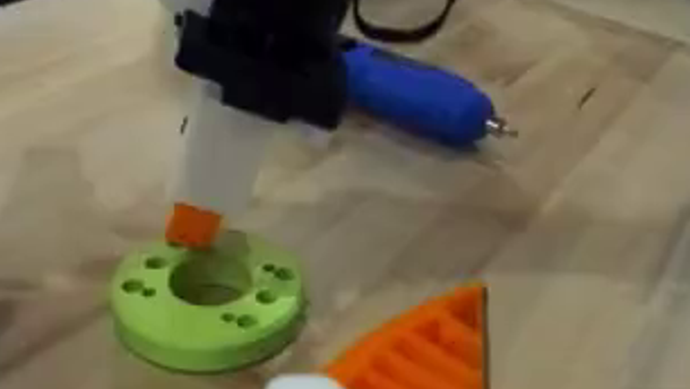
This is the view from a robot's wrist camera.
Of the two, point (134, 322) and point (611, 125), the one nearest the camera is point (134, 322).
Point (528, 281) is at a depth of 45.6 cm.
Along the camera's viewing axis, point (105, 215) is 48.5 cm out.
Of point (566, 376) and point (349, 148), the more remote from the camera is point (349, 148).
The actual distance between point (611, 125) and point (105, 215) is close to 37.4 cm.
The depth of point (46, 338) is 40.0 cm.
